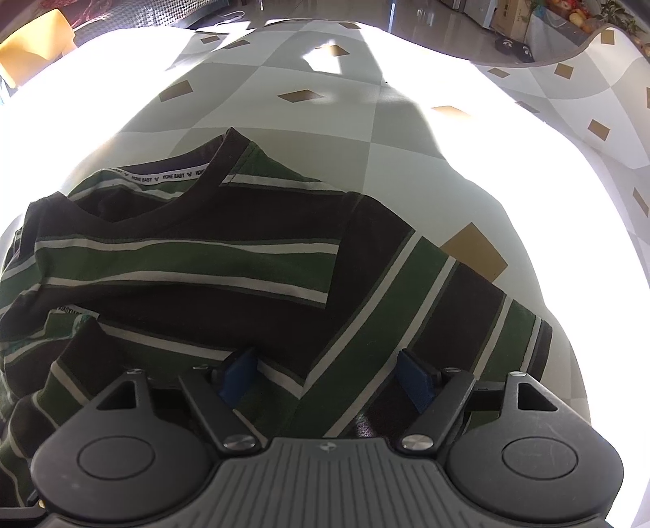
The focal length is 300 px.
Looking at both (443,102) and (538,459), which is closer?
(538,459)

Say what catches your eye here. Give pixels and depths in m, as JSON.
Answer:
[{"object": "tabletop", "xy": [308, 133], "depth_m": 0.246}]

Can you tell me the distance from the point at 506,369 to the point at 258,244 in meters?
0.180

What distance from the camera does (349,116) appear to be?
0.267 metres

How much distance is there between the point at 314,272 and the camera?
0.614 ft

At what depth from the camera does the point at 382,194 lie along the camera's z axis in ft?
0.719

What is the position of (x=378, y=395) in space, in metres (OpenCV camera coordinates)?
(0.027, 0.064, 0.159)

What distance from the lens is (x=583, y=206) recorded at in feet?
0.772

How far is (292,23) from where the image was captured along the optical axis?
462 mm

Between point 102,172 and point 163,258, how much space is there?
12.3 cm

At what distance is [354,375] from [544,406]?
11.0 cm

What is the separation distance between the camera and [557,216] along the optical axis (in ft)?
0.741

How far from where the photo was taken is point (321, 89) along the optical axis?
12.59 inches

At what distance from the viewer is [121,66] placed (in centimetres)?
39.9

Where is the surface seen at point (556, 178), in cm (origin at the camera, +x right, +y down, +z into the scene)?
(25.2, -11.5, 25.2)

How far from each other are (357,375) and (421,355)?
4.0cm

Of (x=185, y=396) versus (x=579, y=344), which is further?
(x=579, y=344)

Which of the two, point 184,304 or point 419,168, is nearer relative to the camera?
point 184,304
